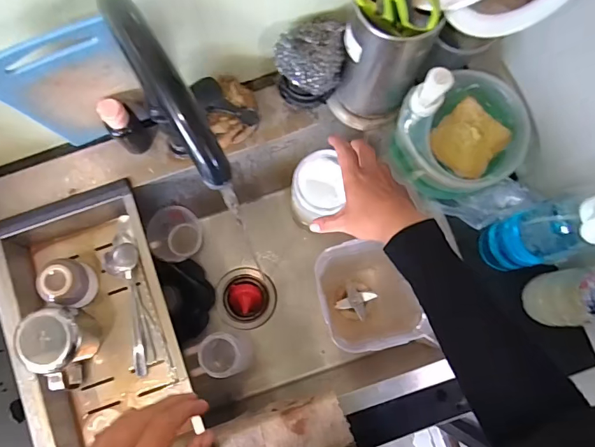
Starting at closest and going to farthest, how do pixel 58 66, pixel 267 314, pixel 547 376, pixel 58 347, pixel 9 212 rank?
1. pixel 547 376
2. pixel 58 66
3. pixel 58 347
4. pixel 9 212
5. pixel 267 314

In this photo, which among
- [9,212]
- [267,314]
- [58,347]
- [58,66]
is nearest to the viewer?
[58,66]

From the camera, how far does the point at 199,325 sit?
703mm

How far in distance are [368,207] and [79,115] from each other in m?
0.361

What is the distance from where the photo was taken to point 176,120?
266mm

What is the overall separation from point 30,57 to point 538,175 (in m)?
0.570

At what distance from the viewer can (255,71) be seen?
0.605 m

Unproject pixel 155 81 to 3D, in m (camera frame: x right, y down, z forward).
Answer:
(-0.085, -0.083, 0.260)

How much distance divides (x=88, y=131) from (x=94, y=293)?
22.2 centimetres

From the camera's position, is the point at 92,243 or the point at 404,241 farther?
the point at 92,243

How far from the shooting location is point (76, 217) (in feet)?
1.941

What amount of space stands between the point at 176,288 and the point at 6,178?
292 mm

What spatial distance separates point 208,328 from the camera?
72.2cm

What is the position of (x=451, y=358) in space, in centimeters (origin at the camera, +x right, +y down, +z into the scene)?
(15.1, 13.4, 41.1)

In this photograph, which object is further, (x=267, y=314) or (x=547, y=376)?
(x=267, y=314)

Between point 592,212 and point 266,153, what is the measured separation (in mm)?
409

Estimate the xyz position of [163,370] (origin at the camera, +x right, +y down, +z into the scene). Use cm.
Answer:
(-18.9, 20.6, 56.4)

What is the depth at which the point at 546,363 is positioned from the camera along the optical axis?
0.364 metres

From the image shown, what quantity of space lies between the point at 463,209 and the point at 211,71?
37.2 cm

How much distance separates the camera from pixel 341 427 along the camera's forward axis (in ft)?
1.692

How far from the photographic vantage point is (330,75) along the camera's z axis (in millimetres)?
516

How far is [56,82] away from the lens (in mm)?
434
